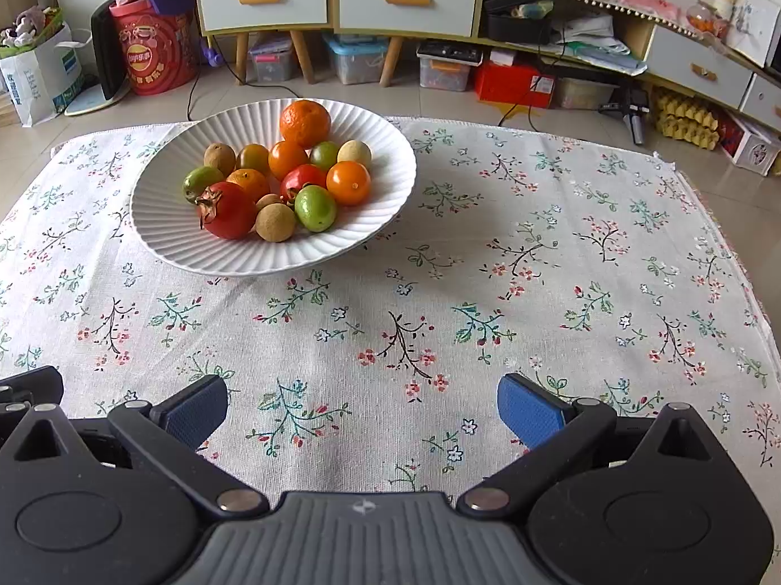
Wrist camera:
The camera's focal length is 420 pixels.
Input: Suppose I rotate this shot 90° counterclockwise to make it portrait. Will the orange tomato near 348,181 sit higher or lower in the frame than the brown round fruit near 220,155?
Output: Higher
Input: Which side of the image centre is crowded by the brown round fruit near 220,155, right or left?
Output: Left
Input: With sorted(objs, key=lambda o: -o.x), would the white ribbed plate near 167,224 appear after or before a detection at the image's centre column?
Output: After
